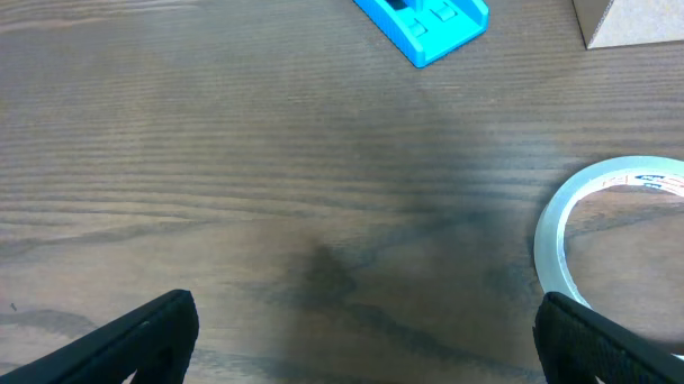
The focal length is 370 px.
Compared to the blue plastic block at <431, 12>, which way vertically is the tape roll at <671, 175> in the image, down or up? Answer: down
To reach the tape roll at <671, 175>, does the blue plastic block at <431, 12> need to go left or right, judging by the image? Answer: right
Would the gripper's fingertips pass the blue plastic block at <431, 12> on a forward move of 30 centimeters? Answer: Yes.
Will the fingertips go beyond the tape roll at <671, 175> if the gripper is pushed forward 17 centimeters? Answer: Yes.
